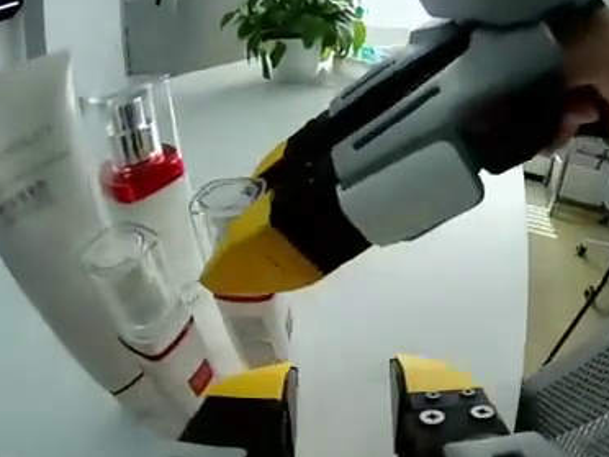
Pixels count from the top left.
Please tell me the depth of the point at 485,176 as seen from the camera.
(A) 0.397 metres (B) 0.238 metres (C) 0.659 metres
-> (A) 0.397 metres
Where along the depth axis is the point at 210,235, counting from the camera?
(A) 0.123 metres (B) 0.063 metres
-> (A) 0.123 metres
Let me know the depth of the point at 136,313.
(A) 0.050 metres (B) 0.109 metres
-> (B) 0.109 metres
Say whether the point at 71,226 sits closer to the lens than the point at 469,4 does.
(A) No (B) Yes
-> (A) No
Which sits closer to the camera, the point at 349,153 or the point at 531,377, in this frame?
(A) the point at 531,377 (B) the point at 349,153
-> (B) the point at 349,153
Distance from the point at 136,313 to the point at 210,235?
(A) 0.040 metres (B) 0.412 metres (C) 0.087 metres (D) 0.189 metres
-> (A) 0.040 metres
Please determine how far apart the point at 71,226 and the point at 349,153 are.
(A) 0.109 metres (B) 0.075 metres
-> (A) 0.109 metres
